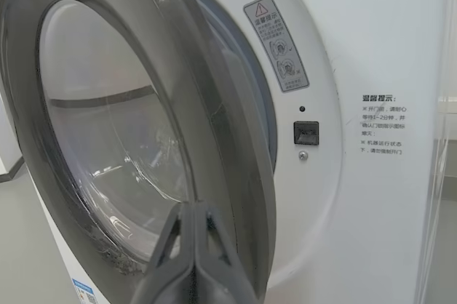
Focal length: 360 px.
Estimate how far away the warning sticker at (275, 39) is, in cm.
31.3
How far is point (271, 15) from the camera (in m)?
0.306
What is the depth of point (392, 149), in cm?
28.1
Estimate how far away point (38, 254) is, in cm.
108.7
